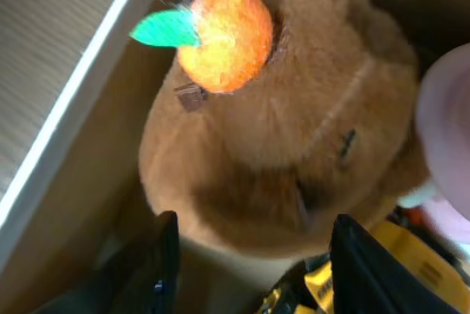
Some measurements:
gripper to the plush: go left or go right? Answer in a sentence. To bring the tool in line with the plush, nudge it right.
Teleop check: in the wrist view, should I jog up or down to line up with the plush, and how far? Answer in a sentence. To line the gripper up with the plush in its own frame, it must move 12 millimetres up.
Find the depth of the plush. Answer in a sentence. From where the picture was taken, the plush is about 113 millimetres away.
